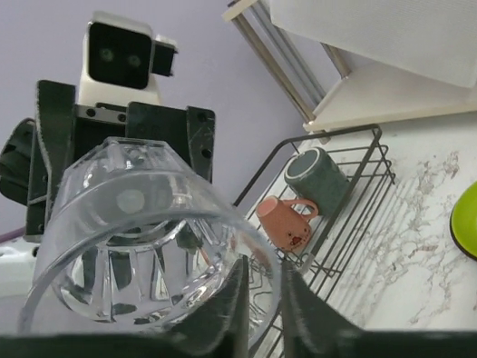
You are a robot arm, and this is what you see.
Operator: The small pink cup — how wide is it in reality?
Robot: I'd put it at 3.5 inches.
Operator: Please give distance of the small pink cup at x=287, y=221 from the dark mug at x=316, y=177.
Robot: My estimate is 3.4 inches.
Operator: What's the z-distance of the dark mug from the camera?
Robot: Somewhere near 22.6 inches.
